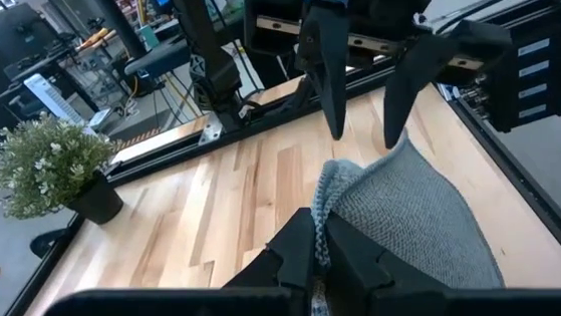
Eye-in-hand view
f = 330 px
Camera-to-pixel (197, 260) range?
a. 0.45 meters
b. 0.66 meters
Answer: a.
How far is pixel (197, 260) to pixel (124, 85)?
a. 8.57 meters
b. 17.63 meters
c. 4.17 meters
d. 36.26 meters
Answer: c.
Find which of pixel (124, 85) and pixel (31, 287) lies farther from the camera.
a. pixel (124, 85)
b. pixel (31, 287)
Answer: a.
